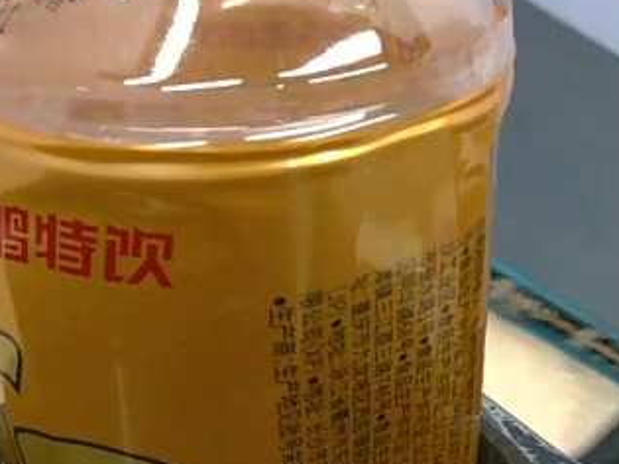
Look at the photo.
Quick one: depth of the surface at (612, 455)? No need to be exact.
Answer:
22 cm
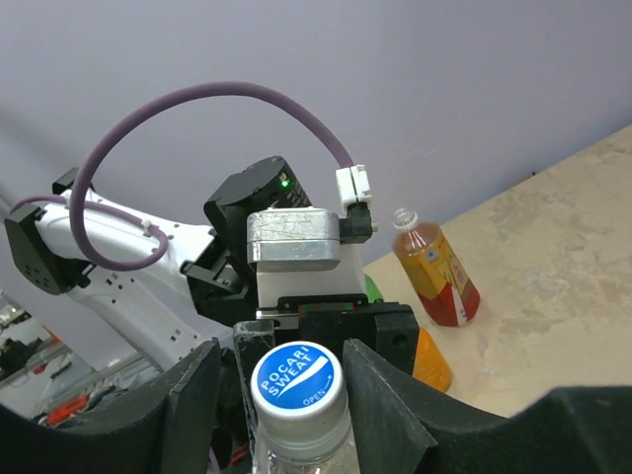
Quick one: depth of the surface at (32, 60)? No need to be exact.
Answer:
64 cm
